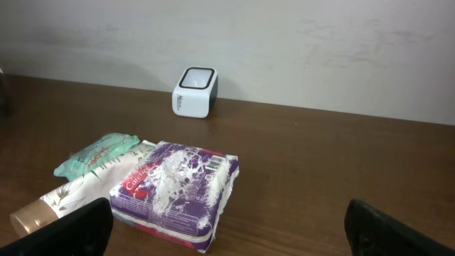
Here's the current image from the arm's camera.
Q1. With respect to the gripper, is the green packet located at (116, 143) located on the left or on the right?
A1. left

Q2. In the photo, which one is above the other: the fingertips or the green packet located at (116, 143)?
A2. the green packet located at (116, 143)

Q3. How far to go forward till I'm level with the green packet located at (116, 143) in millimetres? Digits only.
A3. 253

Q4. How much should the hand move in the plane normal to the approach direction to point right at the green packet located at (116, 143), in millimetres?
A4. 178 to the left; 106 down

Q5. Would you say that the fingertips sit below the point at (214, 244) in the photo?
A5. no

